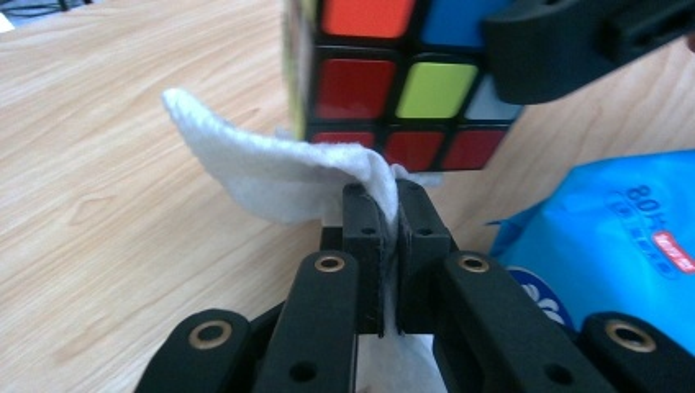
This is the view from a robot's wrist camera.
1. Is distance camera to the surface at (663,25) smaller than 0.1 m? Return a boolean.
true
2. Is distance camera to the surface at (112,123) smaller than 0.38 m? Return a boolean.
true
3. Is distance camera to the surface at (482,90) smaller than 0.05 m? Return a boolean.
false
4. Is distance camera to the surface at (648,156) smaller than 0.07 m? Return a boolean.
false
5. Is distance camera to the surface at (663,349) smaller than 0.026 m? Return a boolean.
false
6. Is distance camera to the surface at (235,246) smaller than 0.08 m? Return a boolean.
false
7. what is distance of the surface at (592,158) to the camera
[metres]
0.207
